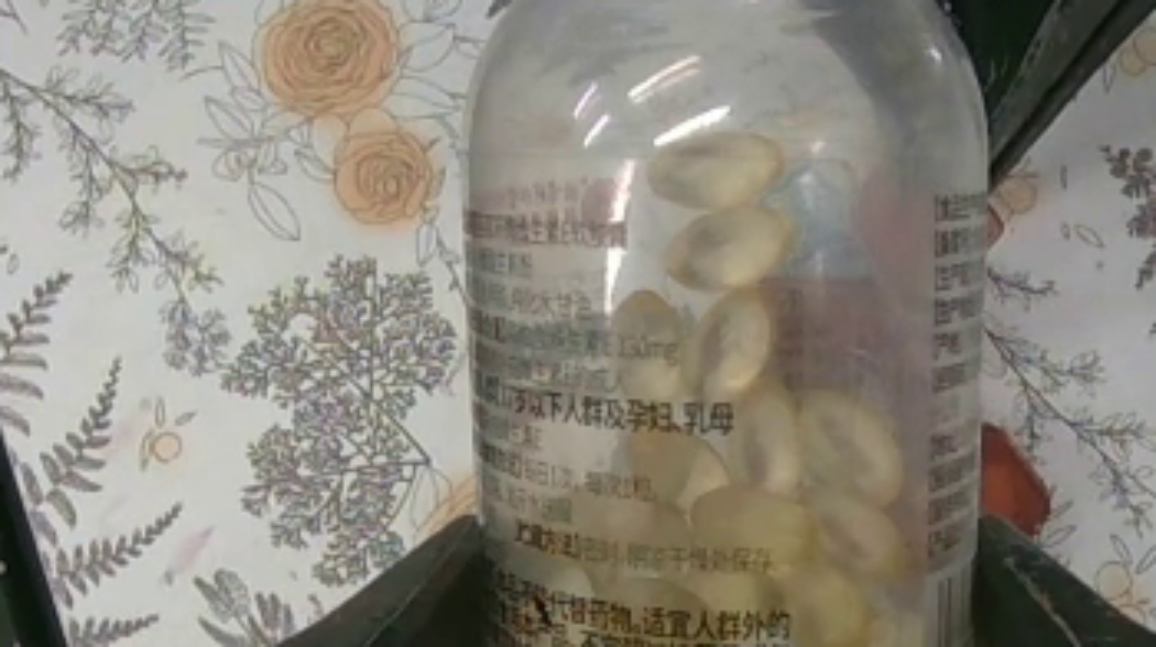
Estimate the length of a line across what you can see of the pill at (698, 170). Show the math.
Real size ≈ 1.1 cm
Opposite edges: (649, 170), (781, 170)
Apparent size = 781 − 649 = 132 px
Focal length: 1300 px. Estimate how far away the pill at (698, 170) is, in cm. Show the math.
Depth = focal length × real size / apparent size = 1300 × 1.1 / 132 = 10.8 cm
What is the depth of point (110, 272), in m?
0.342
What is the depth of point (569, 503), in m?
0.113
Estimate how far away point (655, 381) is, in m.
0.109
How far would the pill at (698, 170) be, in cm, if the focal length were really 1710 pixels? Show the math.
Depth = focal length × real size / apparent size = 1710 × 1.1 / 132 = 14.3 cm
